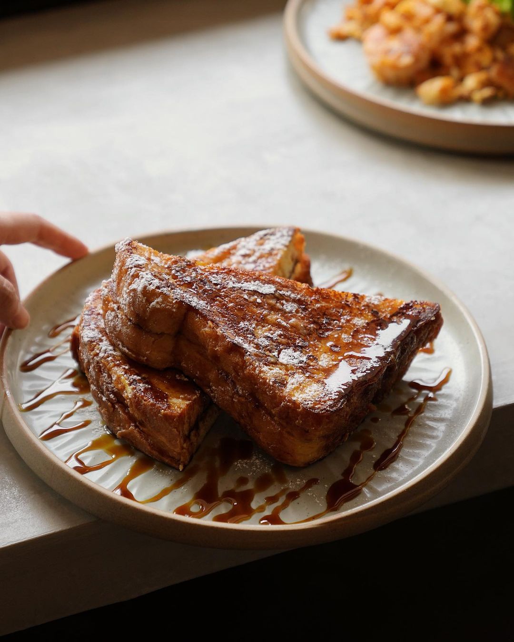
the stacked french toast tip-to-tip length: 170 millimetres
